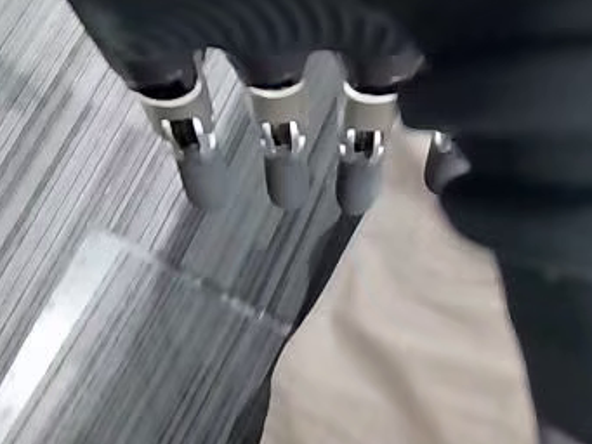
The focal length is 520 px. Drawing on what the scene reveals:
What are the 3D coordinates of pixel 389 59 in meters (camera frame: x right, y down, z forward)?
(0.021, -0.036, 0.119)

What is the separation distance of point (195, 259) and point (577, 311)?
0.612 m

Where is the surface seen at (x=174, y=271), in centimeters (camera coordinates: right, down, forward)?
(-14.6, 6.0, 63.6)

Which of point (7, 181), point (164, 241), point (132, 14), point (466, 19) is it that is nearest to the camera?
point (466, 19)

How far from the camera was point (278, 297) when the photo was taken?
2.289 ft

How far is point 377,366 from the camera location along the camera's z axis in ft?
1.204

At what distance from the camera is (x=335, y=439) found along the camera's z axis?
367 millimetres

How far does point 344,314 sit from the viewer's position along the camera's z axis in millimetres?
417

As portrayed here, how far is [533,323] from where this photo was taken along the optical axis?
6.2 cm

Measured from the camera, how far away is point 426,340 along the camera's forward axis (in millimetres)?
352

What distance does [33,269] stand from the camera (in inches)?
22.54

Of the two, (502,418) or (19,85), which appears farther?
(19,85)

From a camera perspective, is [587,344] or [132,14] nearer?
[587,344]

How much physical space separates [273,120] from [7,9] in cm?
54.6

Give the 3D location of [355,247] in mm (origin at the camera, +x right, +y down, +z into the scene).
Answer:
(52, 22, 458)

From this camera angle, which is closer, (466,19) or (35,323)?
(466,19)

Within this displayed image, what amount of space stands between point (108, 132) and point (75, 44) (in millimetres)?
100

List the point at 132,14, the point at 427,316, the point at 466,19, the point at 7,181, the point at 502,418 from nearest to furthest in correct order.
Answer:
the point at 466,19 < the point at 132,14 < the point at 502,418 < the point at 427,316 < the point at 7,181

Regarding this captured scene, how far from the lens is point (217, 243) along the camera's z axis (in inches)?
26.01

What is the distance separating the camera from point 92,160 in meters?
0.599

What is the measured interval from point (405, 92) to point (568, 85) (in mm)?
23

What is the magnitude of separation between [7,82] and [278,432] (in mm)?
452

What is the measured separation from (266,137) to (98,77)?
0.510 m
